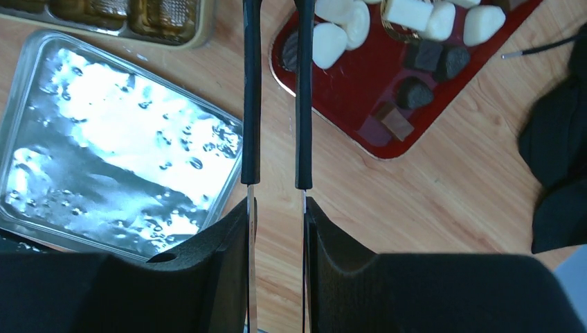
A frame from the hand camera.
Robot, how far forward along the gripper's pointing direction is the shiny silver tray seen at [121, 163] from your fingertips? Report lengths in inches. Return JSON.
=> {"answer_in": 4}
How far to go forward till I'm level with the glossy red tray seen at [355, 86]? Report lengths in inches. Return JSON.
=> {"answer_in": 6}
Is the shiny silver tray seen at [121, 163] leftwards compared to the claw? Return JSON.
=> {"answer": true}
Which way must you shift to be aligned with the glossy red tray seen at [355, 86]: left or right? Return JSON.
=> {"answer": "right"}
